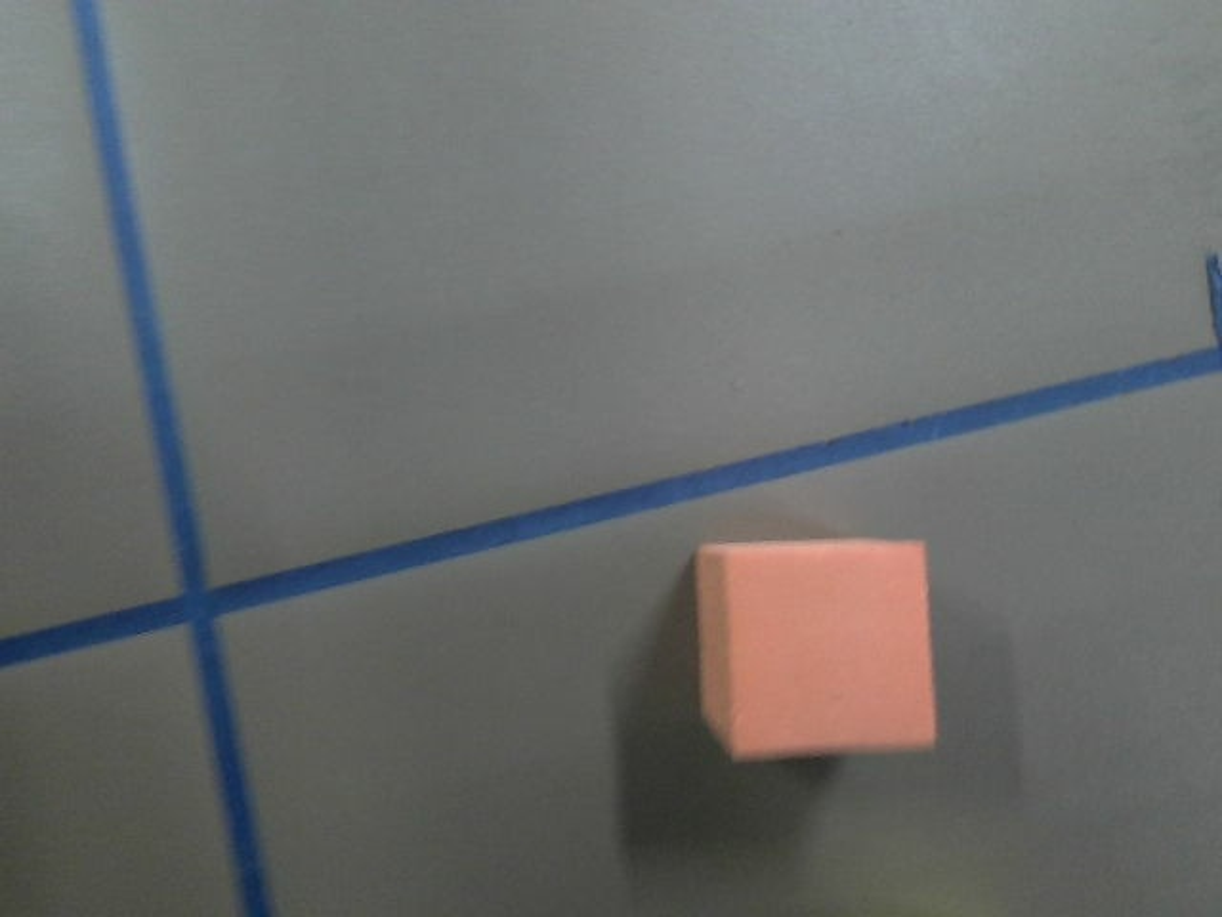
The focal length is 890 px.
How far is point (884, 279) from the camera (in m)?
0.34
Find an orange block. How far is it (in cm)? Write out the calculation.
Pixel: (816, 660)
Endpoints: (811, 540), (820, 754)
Size in pixels = sqrt((820 - 811)^2 + (754 - 540)^2) = 214 px
Actual size ≈ 6.3 cm
Depth = focal length * actual size / size in pixels = 890 * 6.3 / 214 = 26.2 cm
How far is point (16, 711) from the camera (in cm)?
30.8
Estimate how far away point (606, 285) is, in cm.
33.4
